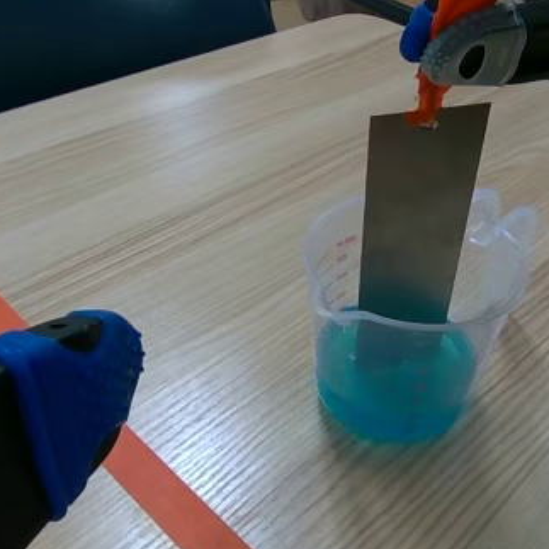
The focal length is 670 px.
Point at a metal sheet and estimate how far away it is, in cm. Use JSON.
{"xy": [422, 169], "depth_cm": 23.2}
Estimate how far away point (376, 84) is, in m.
0.608
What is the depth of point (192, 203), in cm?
44.4
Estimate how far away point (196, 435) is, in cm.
30.3
